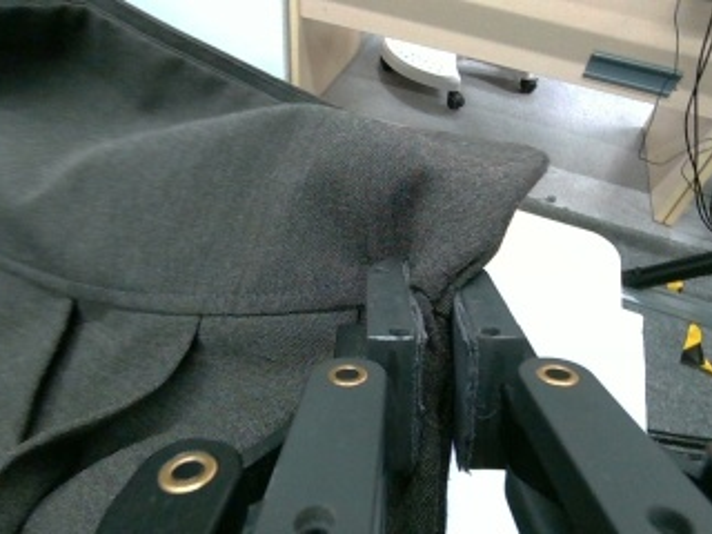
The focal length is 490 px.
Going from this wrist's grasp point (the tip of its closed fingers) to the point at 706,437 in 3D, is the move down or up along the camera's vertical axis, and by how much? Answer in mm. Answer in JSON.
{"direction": "down", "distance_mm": 335}

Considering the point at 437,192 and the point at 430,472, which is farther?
the point at 437,192

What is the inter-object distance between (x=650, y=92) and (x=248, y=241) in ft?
4.311

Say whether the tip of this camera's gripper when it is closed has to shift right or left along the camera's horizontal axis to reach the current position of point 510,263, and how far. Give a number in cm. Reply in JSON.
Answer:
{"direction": "right", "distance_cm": 10.2}

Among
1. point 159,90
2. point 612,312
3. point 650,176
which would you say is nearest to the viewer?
point 159,90

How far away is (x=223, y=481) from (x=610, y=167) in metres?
1.725

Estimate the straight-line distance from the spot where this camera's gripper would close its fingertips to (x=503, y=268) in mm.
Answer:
262

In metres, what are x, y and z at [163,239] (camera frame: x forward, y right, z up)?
(0.173, -0.067, 0.010)

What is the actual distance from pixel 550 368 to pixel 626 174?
66.49 inches

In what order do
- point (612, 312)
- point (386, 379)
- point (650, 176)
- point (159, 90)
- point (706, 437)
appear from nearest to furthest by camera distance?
point (386, 379) → point (159, 90) → point (612, 312) → point (706, 437) → point (650, 176)

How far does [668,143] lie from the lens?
1.404 m

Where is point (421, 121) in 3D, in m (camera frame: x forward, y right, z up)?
(1.618, 0.223, 0.491)

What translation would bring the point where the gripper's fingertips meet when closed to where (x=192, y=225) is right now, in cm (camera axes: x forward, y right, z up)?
(5.9, -7.1, 2.1)

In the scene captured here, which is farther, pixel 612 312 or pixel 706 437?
pixel 706 437

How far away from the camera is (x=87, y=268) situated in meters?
0.180

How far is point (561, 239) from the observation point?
386 millimetres

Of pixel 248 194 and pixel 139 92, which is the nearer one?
pixel 248 194

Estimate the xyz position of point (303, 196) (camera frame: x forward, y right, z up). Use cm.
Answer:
(14.6, -1.5, 2.1)

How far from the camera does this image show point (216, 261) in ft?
0.543

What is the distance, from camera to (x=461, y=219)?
10.8 centimetres

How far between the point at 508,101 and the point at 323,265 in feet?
5.963

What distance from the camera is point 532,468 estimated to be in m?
0.066

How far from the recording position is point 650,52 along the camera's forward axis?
1.087 metres

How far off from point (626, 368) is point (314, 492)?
0.287m

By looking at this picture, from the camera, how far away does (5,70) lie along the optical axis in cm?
20.8

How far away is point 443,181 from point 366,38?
6.930 feet

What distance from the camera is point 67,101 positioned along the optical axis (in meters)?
0.209
